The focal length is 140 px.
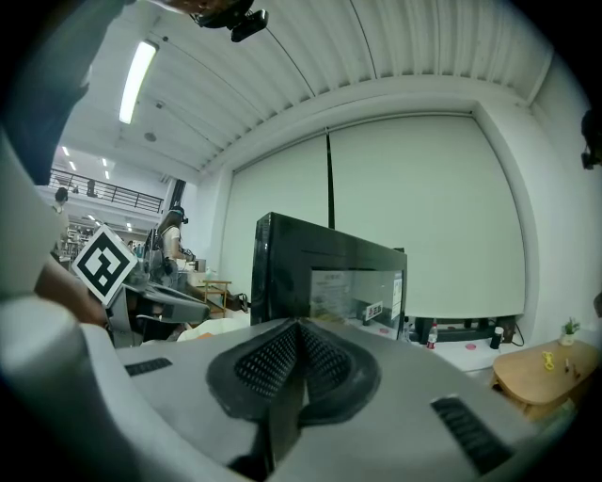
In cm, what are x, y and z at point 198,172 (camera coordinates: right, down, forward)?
(-208.7, -147.0, 236.7)

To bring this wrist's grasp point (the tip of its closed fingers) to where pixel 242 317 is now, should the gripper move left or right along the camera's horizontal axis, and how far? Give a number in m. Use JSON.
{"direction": "left", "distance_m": 0.621}

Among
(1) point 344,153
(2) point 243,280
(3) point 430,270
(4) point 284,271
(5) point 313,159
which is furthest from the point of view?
(2) point 243,280

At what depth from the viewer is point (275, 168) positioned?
5.460 feet

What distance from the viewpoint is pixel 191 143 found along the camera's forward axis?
1.67m

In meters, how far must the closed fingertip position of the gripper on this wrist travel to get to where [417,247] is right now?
1.17

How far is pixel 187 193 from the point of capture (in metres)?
2.73

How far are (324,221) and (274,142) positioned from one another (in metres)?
1.28

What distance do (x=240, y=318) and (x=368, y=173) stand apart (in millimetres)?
1902

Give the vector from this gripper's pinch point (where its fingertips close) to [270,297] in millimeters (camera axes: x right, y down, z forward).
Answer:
(-19, -8, 9)

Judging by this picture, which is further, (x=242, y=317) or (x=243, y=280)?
(x=243, y=280)

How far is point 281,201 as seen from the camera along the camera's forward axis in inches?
60.90

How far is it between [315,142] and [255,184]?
946 mm

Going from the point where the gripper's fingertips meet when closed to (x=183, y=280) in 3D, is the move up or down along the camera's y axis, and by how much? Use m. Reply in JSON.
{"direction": "down", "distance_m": 0.406}

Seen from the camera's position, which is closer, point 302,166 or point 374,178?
point 374,178

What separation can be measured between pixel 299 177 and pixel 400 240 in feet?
3.82

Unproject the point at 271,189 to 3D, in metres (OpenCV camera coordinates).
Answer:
(-0.359, -0.667, 1.650)

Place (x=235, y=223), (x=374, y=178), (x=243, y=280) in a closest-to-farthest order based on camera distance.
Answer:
(x=374, y=178)
(x=243, y=280)
(x=235, y=223)

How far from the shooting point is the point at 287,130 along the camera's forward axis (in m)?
1.41

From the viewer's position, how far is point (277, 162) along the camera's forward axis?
5.474 feet

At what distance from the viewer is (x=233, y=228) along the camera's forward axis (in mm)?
1921

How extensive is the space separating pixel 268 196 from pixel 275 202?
15.7 centimetres

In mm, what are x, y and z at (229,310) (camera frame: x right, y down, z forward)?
(-886, 822, 1581)

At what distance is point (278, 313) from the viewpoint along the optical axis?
0.12 metres

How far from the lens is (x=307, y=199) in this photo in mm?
1397

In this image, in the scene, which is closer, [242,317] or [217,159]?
[242,317]

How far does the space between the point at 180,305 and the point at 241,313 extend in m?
1.68
